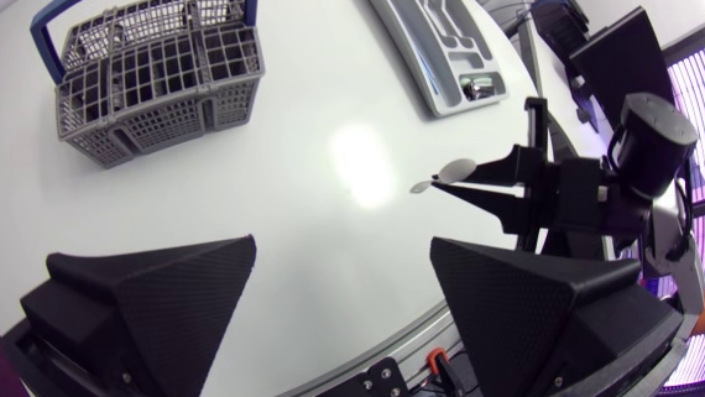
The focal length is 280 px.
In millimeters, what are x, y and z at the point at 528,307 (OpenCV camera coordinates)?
(40, 26, 51)

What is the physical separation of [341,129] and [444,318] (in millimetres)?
314

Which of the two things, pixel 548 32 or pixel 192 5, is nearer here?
pixel 192 5

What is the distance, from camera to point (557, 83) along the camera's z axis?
84.4cm

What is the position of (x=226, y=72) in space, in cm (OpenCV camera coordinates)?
(-11.6, -11.5, 22.2)

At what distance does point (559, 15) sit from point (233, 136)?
1.33 meters

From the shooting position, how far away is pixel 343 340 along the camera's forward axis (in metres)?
0.34

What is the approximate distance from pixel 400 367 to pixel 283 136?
35.1 centimetres

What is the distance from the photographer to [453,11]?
0.56 metres

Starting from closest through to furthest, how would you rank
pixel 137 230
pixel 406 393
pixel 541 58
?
pixel 137 230, pixel 406 393, pixel 541 58

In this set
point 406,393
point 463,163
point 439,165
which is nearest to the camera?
point 463,163

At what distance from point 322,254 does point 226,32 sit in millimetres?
279

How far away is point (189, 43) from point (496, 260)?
286 millimetres

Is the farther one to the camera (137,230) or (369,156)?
(369,156)

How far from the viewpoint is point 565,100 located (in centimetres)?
84.9

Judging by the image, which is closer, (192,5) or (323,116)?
(192,5)

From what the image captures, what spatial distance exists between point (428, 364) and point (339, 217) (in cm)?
25.3

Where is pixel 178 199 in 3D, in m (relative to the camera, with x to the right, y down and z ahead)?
(-0.205, 0.006, 0.287)

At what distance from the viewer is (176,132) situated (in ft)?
0.87

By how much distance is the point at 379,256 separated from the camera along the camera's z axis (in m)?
0.38

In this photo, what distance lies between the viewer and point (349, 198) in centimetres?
37.9

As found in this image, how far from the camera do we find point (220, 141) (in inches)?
12.55

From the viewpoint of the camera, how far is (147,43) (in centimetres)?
18.3
